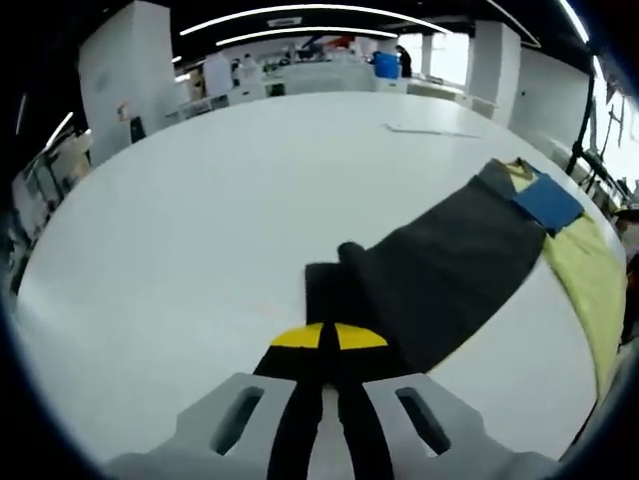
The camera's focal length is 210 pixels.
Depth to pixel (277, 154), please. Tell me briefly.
The depth is 11.9 inches.
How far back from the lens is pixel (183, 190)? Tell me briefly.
Depth: 9.9 inches.
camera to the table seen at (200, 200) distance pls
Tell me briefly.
Its depth is about 9.0 inches.
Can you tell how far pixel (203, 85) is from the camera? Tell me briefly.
Somewhere near 59.0 inches.
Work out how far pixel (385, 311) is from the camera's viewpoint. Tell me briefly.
Maybe 5.1 inches.
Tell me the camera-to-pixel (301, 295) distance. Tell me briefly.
Somewhere near 5.7 inches.
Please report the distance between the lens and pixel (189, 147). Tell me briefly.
About 15.0 inches from the camera.
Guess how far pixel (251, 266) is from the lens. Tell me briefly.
Somewhere near 6.4 inches.
